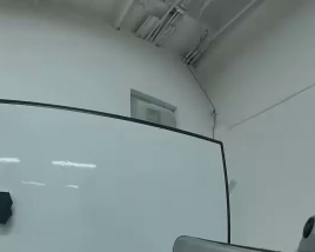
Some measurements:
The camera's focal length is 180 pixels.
Guess how far the whiteboard at column 108, row 206 is from the lens. Answer in inches. Number only. 23.3
How far does the camera sit from pixel column 132, row 223 in inches? Number only. 23.8
What's the distance from my viewpoint to the eraser at column 0, row 208 in inches? Number only. 14.6
i need the depth for pixel column 210, row 229
Answer in inches. Number only. 30.5
